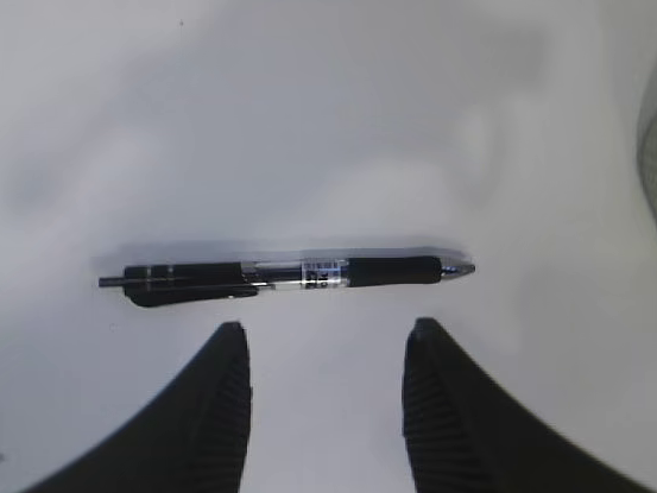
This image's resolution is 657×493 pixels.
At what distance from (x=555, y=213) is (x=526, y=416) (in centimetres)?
18.5

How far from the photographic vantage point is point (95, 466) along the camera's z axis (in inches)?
2.85

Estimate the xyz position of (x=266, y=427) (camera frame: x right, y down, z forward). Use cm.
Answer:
(-2.5, 7.4, 24.6)

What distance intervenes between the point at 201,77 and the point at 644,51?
184mm

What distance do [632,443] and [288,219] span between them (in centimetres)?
19.7

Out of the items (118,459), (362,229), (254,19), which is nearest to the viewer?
(118,459)

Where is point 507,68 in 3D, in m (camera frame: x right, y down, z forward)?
(0.073, -0.073, 0.235)

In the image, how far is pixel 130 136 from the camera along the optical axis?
214mm

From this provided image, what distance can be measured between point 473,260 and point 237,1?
0.140m

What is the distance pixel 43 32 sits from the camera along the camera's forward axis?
202 millimetres

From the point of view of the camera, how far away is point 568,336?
0.264m

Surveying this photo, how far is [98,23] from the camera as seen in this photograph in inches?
8.07

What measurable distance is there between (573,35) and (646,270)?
110 millimetres

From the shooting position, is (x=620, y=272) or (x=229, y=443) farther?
(x=620, y=272)

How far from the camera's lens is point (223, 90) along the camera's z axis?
0.216 m

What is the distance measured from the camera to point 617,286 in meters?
0.263

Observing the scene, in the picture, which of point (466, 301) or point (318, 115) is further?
point (466, 301)

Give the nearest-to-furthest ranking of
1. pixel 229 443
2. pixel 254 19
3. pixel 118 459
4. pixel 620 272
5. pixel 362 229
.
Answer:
pixel 118 459
pixel 229 443
pixel 254 19
pixel 362 229
pixel 620 272

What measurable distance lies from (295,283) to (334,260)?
0.71 inches

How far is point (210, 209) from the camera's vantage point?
0.734 ft

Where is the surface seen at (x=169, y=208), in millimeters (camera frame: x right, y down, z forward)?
(-60, -14, 221)

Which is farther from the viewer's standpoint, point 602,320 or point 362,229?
point 602,320

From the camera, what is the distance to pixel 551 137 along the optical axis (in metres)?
0.243
